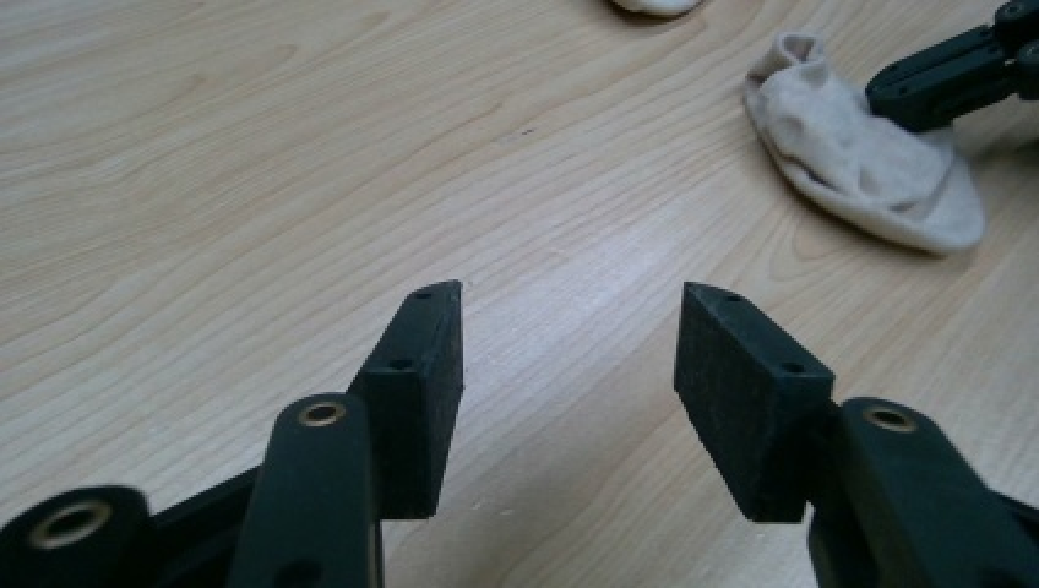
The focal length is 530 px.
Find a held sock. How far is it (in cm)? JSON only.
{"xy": [844, 160], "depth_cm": 19.5}
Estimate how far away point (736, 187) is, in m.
0.204
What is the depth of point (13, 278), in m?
0.166
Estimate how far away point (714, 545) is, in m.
0.130
